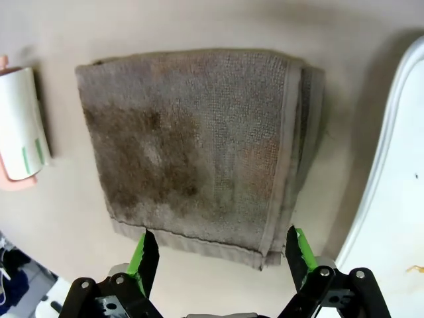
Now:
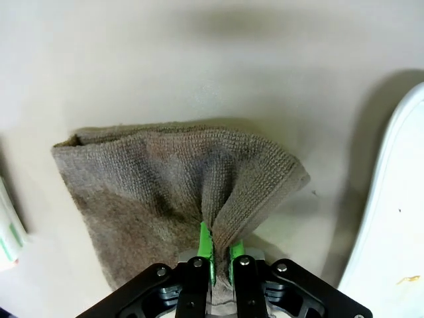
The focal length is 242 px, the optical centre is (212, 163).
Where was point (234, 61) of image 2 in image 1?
out of view
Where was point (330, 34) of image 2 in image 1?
out of view
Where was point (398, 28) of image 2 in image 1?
out of view
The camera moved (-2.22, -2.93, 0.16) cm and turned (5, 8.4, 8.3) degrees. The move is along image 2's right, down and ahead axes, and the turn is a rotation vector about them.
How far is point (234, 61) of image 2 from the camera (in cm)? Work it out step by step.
In image 1: out of view, so can't triangulate
Depth by eye ≈ 12.0 cm
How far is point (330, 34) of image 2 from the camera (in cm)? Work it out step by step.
In image 1: out of view, so can't triangulate
Depth by eye ≈ 10.7 cm
